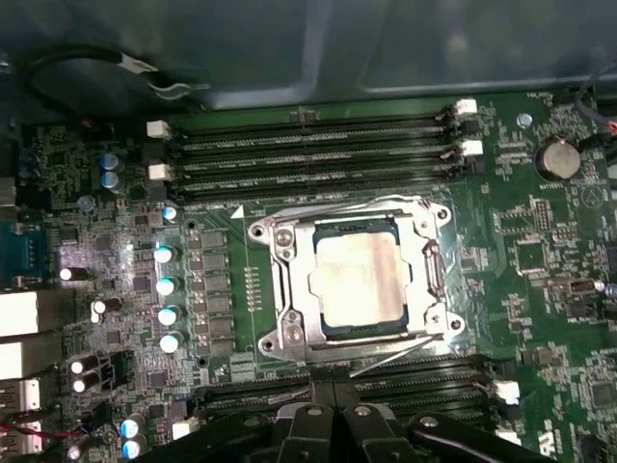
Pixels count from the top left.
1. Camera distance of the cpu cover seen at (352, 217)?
7.4 inches, roughly.
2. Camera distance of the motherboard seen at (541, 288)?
7.7 inches, roughly.
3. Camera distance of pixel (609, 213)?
8.0 inches, roughly.
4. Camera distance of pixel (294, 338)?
7.1 inches, roughly.
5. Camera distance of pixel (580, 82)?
7.9 inches, roughly.
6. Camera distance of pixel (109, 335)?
7.1 inches, roughly.
